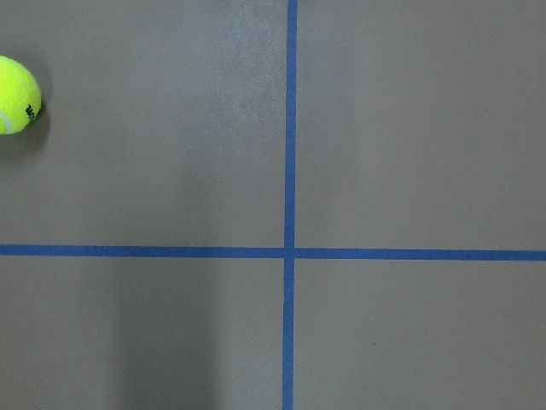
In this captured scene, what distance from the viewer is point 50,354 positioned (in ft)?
1.181

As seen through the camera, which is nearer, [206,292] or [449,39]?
[206,292]

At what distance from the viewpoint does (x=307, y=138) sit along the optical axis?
39.5 centimetres

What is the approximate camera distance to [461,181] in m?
0.398

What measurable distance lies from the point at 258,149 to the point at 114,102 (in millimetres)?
150

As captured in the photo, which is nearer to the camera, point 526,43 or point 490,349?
point 490,349

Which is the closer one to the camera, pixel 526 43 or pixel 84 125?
pixel 84 125

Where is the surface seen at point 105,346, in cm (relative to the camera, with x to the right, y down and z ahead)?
(-15.5, 13.2, 36.3)

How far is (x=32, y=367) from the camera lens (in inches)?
14.09

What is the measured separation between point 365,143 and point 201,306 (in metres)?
0.226

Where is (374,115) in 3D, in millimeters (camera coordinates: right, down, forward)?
(103, -89, 401)

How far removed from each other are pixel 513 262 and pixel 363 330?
0.543ft

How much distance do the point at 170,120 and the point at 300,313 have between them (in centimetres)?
22.7

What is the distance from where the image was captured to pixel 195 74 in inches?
15.62

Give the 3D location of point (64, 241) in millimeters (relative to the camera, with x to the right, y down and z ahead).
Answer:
(-197, 36, 372)

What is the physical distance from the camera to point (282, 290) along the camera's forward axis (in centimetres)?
37.7

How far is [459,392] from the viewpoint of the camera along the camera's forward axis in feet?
1.226

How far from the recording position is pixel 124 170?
382 mm

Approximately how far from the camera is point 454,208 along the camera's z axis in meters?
0.394

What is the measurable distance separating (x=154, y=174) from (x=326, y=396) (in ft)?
0.873

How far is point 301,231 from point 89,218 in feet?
0.669
